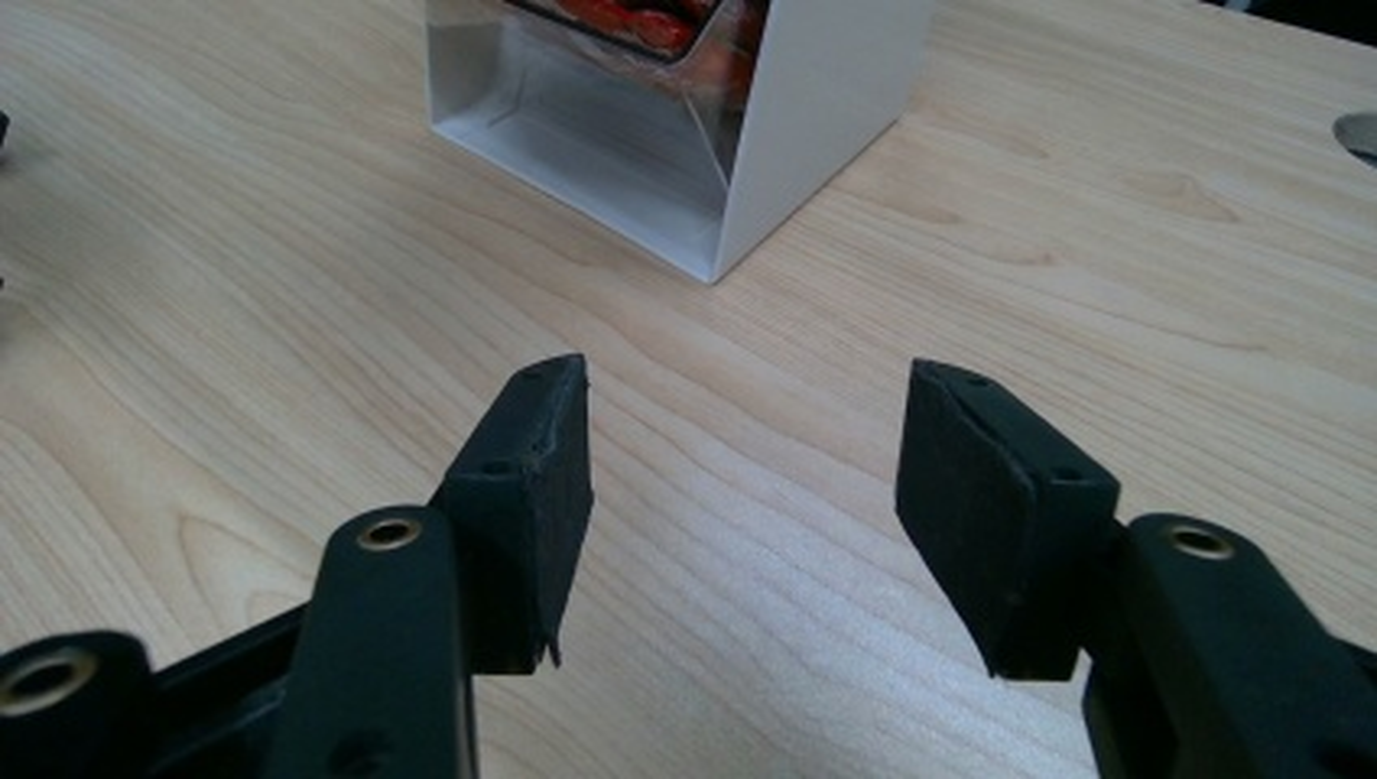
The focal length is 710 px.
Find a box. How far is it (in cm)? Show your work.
Pixel: (690, 170)
Endpoints: (453, 141), (868, 141)
Apparent size = 868 - 453 = 415 px
Physical size: about 15.5 cm
Distance = focal length * physical size / apparent size = 710 * 15.5 / 415 = 26.5 cm
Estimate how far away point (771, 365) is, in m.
0.203
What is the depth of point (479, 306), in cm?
21.6
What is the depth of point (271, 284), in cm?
22.0
